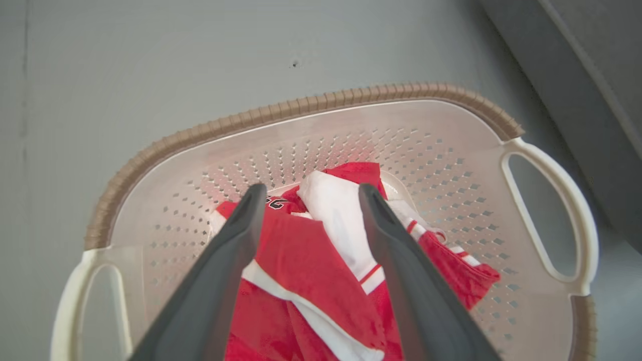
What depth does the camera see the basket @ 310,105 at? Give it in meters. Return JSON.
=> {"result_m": 0.163}
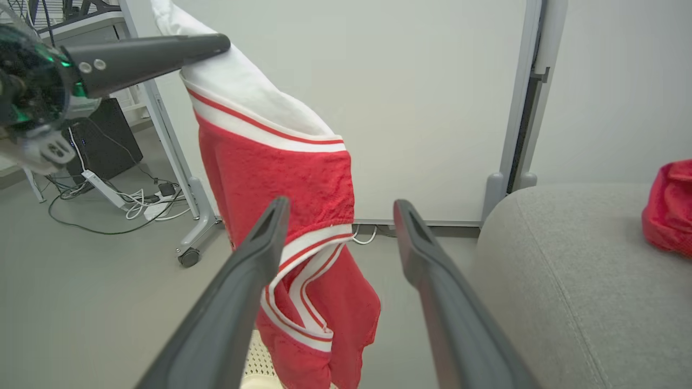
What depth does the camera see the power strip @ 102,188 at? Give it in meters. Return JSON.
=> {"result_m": 1.106}
